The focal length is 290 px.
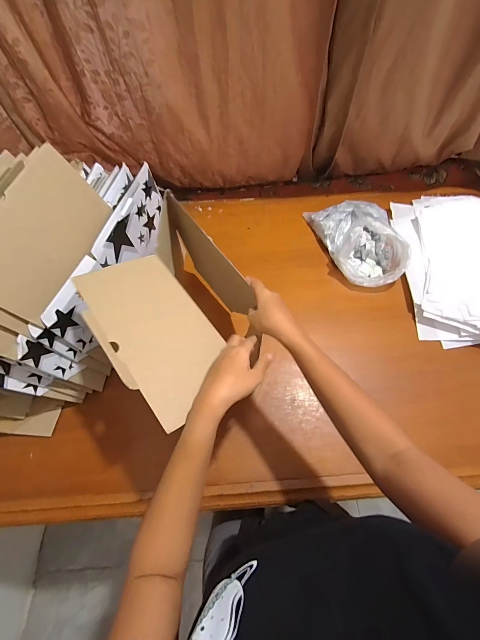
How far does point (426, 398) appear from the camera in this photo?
24.81 inches

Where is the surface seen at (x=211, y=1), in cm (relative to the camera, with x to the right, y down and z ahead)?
(-4.9, -54.4, 49.8)

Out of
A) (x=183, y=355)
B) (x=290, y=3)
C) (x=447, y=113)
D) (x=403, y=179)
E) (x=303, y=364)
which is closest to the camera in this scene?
(x=303, y=364)

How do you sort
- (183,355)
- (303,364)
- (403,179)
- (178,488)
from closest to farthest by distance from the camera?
(178,488), (303,364), (183,355), (403,179)

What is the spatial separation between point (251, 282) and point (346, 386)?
0.696ft

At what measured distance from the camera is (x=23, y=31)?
0.510 metres

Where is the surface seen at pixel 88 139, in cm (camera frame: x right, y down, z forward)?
(-37.8, -45.0, 72.7)

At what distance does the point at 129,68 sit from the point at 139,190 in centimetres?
22.9

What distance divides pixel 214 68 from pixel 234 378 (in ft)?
2.066

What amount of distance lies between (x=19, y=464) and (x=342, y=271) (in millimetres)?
788

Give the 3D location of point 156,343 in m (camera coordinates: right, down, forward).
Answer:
(-0.122, 0.034, 0.425)

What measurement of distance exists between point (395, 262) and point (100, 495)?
791 mm

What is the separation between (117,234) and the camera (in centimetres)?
57.3

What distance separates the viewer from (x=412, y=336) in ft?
2.138

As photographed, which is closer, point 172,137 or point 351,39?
point 351,39

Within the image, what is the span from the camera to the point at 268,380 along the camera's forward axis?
2.063 feet

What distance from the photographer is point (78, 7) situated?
1.640ft

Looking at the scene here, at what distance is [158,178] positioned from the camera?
913 millimetres

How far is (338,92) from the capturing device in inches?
24.93

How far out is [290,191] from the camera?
0.941 metres

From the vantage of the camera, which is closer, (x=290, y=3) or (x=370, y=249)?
(x=290, y=3)

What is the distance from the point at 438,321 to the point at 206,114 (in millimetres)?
704

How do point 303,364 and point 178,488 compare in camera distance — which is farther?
point 303,364
